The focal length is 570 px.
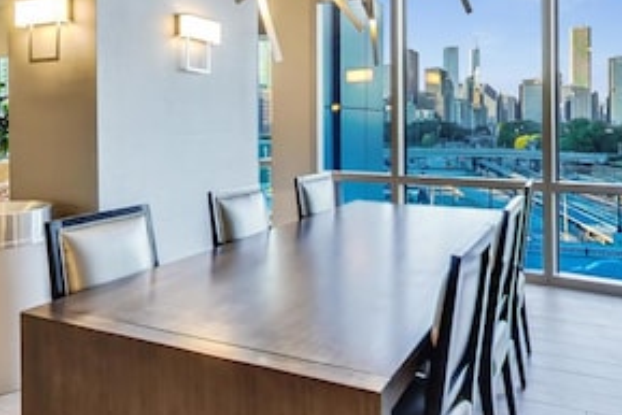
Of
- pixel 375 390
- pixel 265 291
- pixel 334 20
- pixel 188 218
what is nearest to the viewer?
pixel 375 390

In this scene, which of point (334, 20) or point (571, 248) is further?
point (334, 20)

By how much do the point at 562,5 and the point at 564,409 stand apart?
320 cm

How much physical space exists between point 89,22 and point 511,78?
3.45 meters

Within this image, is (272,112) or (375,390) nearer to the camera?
(375,390)

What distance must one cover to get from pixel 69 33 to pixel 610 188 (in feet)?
13.3

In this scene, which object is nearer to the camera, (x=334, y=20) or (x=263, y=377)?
(x=263, y=377)

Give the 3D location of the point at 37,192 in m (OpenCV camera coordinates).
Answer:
(-1.54, -0.10, 3.28)

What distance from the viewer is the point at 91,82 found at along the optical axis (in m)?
3.05

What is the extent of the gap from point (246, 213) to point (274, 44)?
882 millimetres

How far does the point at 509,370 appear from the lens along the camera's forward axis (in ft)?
8.99

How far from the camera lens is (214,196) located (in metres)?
2.89

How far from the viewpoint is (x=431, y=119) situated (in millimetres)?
5383

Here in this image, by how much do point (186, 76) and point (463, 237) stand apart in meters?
2.07

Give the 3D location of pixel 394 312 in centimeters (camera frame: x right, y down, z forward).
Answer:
(25, 30, 176)

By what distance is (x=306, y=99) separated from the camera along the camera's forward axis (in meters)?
5.72

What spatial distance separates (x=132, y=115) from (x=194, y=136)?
62 centimetres

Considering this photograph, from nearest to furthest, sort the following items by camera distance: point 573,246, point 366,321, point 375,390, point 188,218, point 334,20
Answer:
1. point 375,390
2. point 366,321
3. point 188,218
4. point 573,246
5. point 334,20

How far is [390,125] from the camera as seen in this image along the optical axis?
18.1 ft

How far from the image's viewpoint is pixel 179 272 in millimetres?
2234

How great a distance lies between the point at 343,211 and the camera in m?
3.64

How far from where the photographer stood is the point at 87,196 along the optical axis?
3.12m

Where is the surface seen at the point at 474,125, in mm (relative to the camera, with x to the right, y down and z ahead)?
(1487, -764, 5147)
